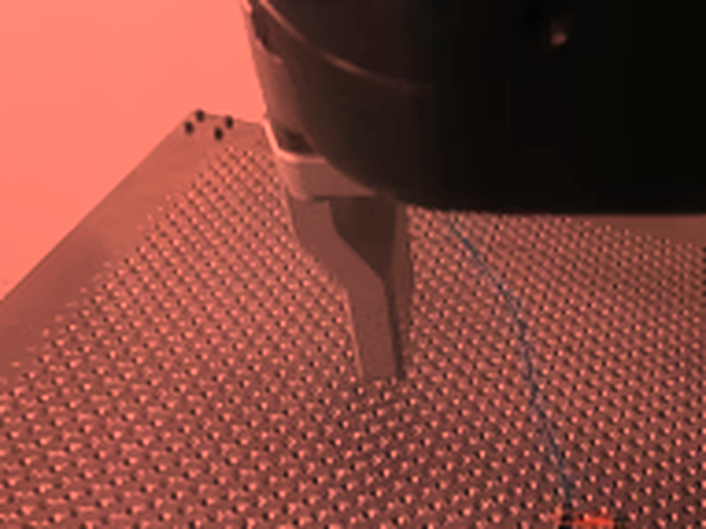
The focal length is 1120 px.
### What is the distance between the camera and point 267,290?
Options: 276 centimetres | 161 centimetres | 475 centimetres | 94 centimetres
94 centimetres

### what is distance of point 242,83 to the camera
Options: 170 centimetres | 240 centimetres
170 centimetres

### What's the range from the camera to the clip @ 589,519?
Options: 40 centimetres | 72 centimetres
72 centimetres

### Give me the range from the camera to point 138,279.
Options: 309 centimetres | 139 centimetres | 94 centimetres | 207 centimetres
94 centimetres

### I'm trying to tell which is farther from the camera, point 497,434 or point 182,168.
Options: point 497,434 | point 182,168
point 182,168

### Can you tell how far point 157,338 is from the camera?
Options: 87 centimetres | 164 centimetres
87 centimetres

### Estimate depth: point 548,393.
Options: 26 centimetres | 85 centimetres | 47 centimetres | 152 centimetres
85 centimetres

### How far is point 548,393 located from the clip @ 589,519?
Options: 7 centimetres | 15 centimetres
15 centimetres

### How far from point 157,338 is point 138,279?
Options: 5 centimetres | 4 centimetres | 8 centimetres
8 centimetres

